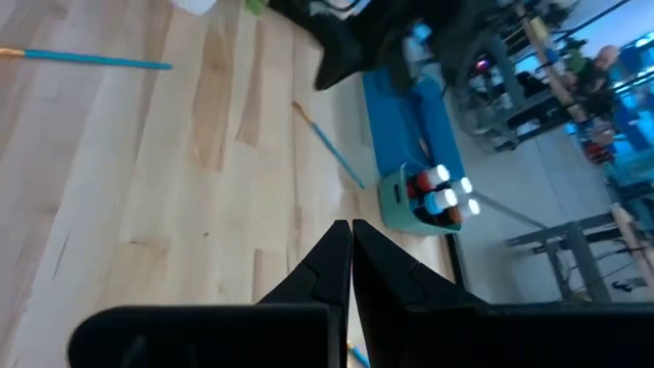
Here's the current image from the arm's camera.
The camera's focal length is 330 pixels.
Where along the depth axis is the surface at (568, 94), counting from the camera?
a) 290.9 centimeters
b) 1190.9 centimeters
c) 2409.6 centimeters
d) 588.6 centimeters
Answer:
a
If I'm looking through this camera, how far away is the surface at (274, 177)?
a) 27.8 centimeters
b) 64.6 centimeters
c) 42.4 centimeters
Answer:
c
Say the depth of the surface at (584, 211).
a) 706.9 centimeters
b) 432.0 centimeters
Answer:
b
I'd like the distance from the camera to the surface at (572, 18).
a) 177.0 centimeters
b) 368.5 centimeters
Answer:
b
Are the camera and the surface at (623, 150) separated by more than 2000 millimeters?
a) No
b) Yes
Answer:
b
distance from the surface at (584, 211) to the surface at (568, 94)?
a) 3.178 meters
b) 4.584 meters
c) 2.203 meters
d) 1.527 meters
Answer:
c
